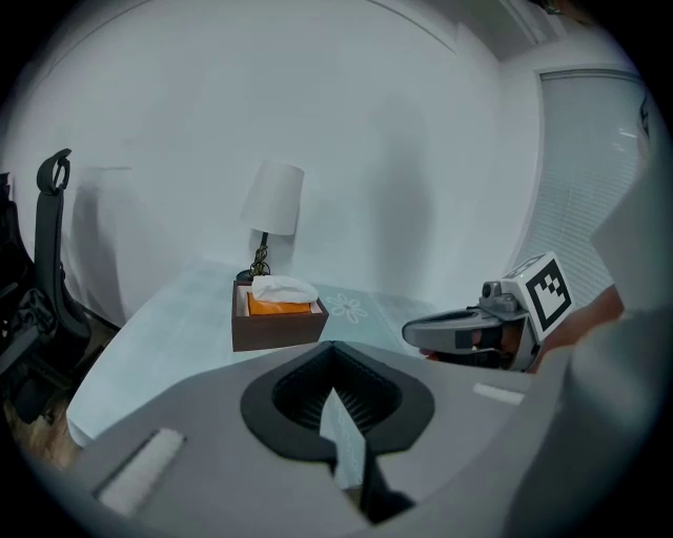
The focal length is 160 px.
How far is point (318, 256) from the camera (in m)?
0.609
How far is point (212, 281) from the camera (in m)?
0.425
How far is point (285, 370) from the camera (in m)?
0.066
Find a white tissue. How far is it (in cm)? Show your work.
Location: (271, 288)
Edges: (251, 288), (315, 290)
Apparent size = sqrt((315 - 251)^2 + (290 - 288)^2) = 64 px
Actual size ≈ 13.6 cm
Distance = focal length * actual size / apparent size = 160 * 13.6 / 64 = 34.0 cm
